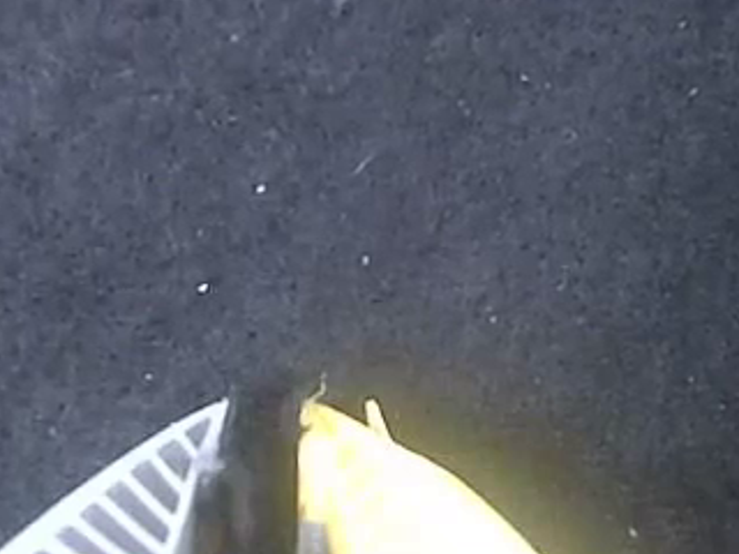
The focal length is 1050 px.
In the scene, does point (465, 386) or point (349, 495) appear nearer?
point (349, 495)

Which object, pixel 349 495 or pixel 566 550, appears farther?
pixel 566 550

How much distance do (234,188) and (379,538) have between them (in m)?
0.045

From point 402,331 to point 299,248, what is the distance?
0.052ft

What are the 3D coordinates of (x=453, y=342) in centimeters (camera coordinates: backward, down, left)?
(-12.7, 0.8, -1.0)

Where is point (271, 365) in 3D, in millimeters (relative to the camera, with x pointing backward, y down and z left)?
(-125, 11, 12)

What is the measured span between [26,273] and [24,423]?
18 millimetres

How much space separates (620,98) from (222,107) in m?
0.047

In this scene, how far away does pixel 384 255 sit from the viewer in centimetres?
12.5

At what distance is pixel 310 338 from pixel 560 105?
1.60 inches

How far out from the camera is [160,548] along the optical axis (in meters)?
0.098

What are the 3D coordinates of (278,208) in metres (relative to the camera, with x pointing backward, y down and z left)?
(-0.124, -0.008, 0.011)

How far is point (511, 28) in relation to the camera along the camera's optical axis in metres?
0.124

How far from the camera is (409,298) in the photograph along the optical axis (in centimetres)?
12.6

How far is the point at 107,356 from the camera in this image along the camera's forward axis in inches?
4.85

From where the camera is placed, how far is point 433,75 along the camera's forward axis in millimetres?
124

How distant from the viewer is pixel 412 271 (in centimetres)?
12.6

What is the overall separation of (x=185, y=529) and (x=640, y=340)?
0.060 m

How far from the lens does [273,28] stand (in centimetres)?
12.2

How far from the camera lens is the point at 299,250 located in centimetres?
12.4

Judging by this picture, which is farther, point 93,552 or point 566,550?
point 566,550
